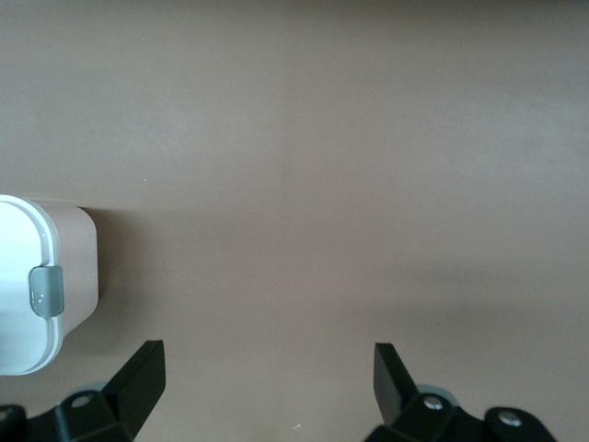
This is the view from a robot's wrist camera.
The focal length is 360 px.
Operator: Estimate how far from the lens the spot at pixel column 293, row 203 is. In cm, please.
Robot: 57.5 centimeters
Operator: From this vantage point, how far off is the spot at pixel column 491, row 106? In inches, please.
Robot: 21.7 inches
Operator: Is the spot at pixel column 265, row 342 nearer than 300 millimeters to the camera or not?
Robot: nope
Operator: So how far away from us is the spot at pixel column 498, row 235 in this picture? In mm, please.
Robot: 575 millimeters
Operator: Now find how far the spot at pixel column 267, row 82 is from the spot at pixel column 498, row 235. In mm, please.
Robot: 444 millimeters
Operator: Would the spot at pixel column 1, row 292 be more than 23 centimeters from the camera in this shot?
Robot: yep
